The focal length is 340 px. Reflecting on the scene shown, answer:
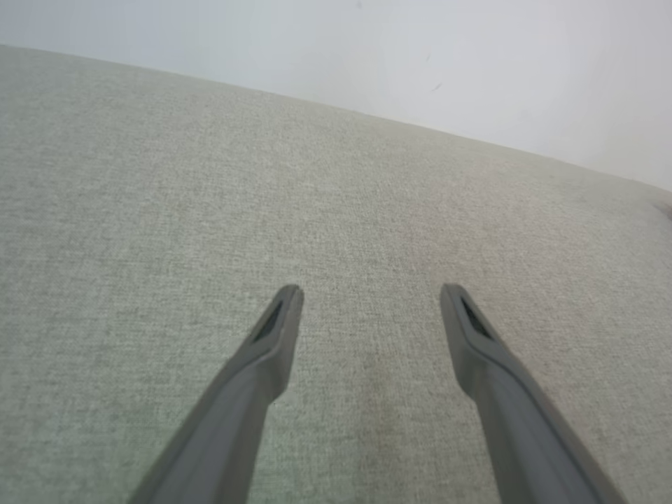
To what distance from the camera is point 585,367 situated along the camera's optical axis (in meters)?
0.15

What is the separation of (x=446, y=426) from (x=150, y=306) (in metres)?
0.12

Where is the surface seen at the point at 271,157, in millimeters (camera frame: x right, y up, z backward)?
(-40, 58, -215)

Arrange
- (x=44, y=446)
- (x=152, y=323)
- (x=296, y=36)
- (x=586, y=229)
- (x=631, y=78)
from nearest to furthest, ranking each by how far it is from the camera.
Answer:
(x=44, y=446), (x=152, y=323), (x=586, y=229), (x=296, y=36), (x=631, y=78)

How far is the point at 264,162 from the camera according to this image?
21.0 cm

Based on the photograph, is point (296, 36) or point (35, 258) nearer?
point (35, 258)

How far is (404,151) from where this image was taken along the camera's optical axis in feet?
0.89

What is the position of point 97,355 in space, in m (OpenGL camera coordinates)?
(-0.075, -0.033, -0.114)

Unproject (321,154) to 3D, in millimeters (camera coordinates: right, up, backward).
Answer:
(-10, 66, -233)

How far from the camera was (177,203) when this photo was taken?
0.17 metres

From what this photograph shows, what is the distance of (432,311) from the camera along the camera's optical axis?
0.15 m

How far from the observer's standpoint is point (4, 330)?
113 millimetres

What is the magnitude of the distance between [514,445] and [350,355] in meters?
0.08

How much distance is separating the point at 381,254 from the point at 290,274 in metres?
0.05

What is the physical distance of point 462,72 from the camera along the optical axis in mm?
512

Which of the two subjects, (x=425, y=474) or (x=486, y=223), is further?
(x=486, y=223)

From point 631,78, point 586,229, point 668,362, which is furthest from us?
point 631,78

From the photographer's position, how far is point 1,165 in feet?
0.54

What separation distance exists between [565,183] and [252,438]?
0.35 meters

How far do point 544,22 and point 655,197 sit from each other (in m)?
0.30

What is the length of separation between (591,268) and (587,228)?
0.175 ft

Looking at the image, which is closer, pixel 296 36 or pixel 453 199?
pixel 453 199

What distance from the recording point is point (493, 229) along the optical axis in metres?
0.21
